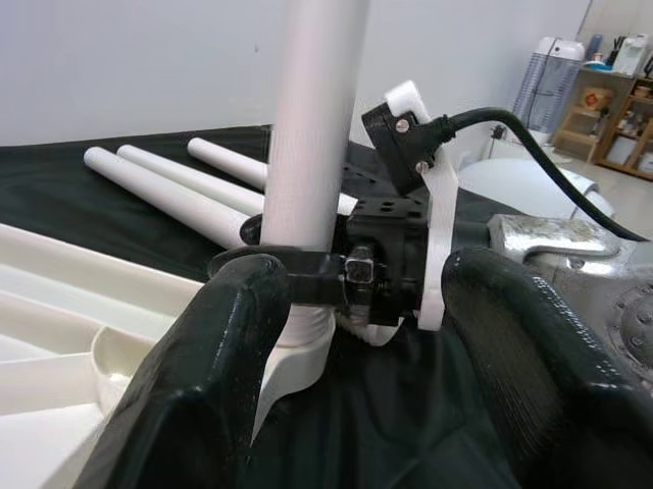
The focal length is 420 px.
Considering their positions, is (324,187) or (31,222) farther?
(31,222)

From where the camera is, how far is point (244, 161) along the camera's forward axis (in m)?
0.534

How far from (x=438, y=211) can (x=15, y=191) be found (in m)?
0.425

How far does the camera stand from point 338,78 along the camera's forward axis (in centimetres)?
18.7

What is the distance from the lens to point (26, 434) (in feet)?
0.607

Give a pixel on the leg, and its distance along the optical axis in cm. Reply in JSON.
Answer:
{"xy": [310, 132], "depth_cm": 19.1}

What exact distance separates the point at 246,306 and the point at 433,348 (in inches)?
10.49

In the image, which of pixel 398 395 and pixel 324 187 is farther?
pixel 398 395

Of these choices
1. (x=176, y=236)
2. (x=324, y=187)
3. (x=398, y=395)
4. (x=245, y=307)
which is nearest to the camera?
(x=245, y=307)

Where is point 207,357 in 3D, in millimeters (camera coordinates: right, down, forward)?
(-18, 17, 61)

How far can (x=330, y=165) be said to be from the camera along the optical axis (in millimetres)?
196

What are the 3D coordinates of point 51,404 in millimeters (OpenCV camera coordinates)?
(-131, 77, 196)

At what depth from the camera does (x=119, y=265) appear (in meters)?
0.255

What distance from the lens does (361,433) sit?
0.250m

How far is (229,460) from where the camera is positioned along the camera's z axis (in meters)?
0.065

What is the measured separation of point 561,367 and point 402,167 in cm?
14.6

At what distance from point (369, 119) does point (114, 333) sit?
0.163 meters

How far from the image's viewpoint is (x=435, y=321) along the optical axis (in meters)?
0.203
